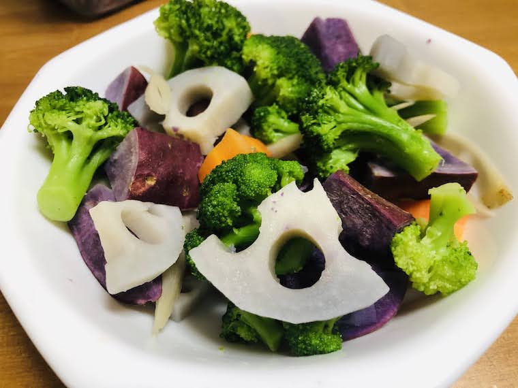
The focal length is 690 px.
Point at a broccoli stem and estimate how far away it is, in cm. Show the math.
Location: (69, 178)
Edges: (48, 218), (87, 140)
Span in pixels = sqrt((87 - 48)**2 + (218 - 140)**2) = 87 px
Actual span ~ 2.8 cm
Depth = focal length * actual span / span in pixels = 690 * 2.8 / 87 = 22.2 cm
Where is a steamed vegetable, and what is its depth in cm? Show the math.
Location: (261, 257)
Edges: (190, 250), (382, 280)
Span in pixels = sqrt((382 - 190)**2 + (280 - 250)**2) = 194 px
Actual span ~ 5.6 cm
Depth = focal length * actual span / span in pixels = 690 * 5.6 / 194 = 19.9 cm
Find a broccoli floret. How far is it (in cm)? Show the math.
Location: (360, 123)
Edges: (310, 93), (435, 167)
Span in pixels = sqrt((435 - 310)**2 + (167 - 93)**2) = 145 px
Actual span ~ 5.0 cm
Depth = focal length * actual span / span in pixels = 690 * 5.0 / 145 = 23.8 cm
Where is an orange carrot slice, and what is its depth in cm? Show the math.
Location: (230, 150)
Edges: (197, 171), (255, 138)
Span in pixels = sqrt((255 - 197)**2 + (171 - 138)**2) = 67 px
Actual span ~ 2.3 cm
Depth = focal length * actual span / span in pixels = 690 * 2.3 / 67 = 23.7 cm
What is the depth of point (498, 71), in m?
0.248
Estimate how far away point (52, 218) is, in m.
0.222
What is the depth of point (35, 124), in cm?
22.7
